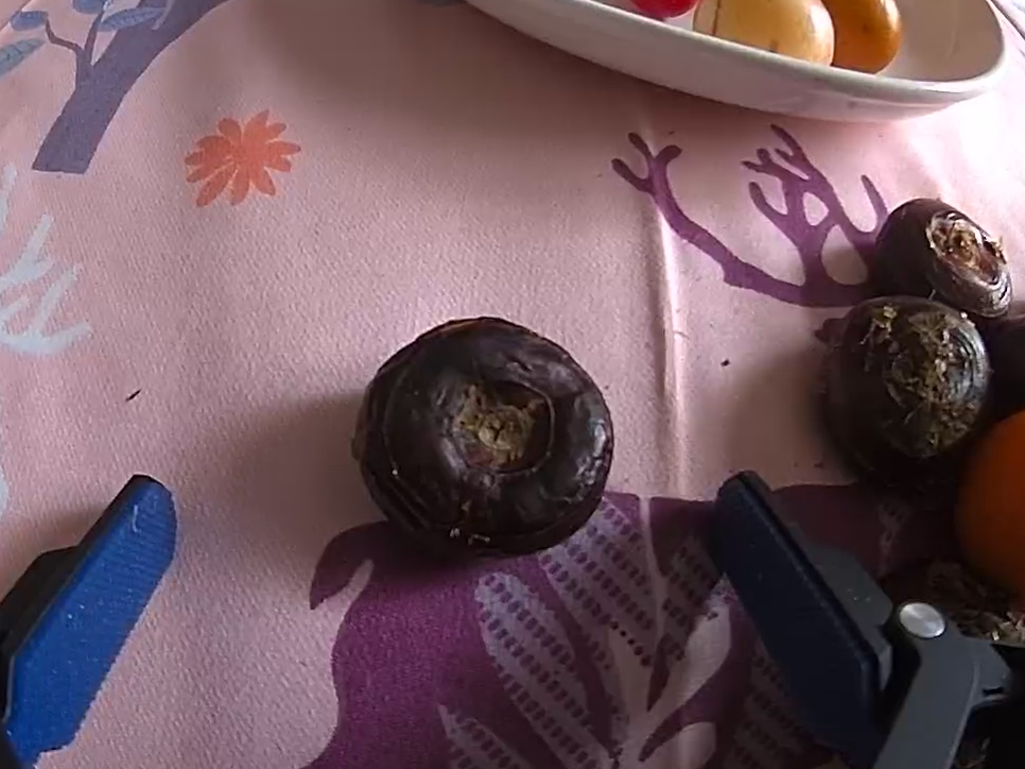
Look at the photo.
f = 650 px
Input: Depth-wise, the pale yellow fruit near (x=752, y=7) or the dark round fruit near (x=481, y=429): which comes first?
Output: dark round fruit
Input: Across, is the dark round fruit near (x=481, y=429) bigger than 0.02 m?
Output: yes
